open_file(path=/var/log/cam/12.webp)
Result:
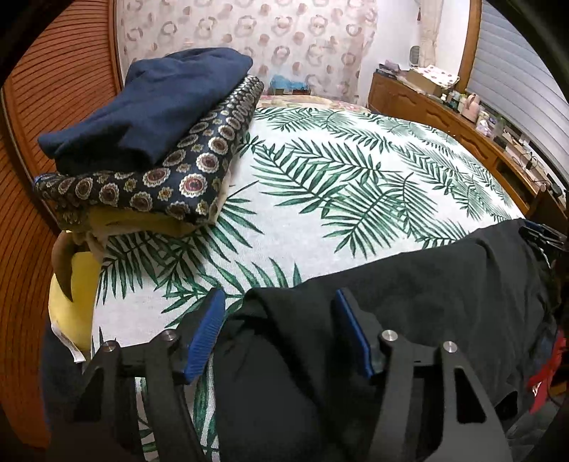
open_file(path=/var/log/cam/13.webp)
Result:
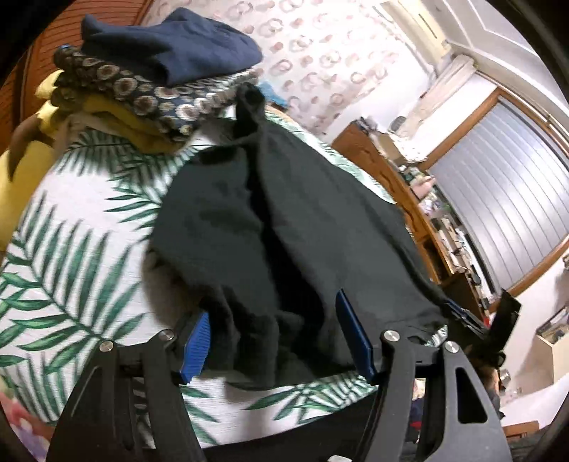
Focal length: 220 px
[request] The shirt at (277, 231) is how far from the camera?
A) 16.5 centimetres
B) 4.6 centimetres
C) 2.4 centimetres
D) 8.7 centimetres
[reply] A) 16.5 centimetres
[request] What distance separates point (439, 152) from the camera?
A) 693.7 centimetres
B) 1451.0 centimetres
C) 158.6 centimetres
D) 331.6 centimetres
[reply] C) 158.6 centimetres
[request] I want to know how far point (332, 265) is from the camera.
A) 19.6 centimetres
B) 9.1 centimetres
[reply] A) 19.6 centimetres
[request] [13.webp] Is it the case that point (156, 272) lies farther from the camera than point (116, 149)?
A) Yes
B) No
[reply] B) No
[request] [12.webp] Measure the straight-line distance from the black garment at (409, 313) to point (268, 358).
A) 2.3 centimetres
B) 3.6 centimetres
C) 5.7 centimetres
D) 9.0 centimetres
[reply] D) 9.0 centimetres
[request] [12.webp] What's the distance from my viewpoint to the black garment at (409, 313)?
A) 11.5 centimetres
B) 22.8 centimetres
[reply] A) 11.5 centimetres
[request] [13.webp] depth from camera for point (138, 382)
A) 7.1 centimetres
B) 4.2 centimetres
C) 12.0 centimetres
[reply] A) 7.1 centimetres
